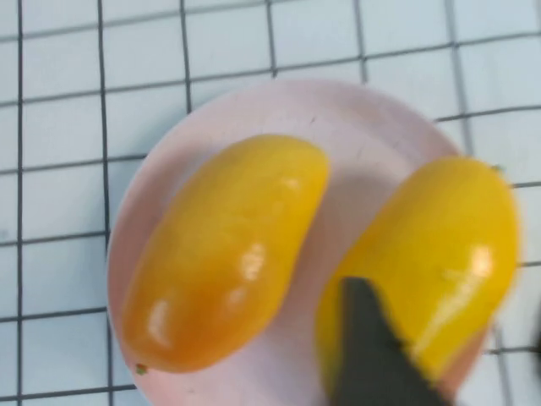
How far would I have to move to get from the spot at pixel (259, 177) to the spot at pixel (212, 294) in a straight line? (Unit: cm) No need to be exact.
5 cm

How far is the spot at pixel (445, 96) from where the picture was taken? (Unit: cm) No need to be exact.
27 cm

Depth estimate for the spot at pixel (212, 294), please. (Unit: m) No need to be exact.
0.21 m

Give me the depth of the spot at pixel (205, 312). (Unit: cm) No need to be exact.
21 cm

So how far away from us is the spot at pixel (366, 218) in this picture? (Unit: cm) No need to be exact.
27 cm

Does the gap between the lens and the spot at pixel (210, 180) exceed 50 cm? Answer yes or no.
no

